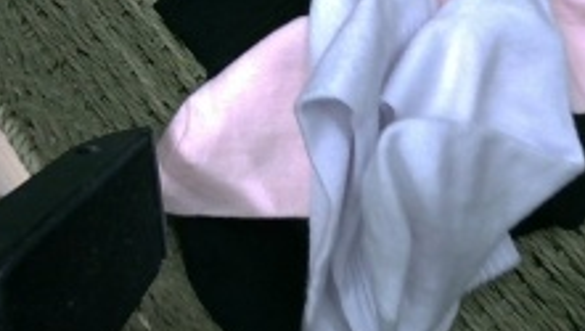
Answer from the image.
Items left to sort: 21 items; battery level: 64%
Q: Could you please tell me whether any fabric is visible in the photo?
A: Yes, there is.
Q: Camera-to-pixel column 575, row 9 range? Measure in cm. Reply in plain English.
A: Around 21.1 cm.
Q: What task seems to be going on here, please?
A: The gripper seems to be handling or sorting soft cloth items.
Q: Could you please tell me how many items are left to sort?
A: There are 21 items left to sort.
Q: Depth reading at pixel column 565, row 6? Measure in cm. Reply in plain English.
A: I'd say 21.2 cm.
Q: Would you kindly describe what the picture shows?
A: A crumpled pale grey-blue cloth lies over pink and black fabric on a woven greenish-grey surface, with a dark gripper part at the left.
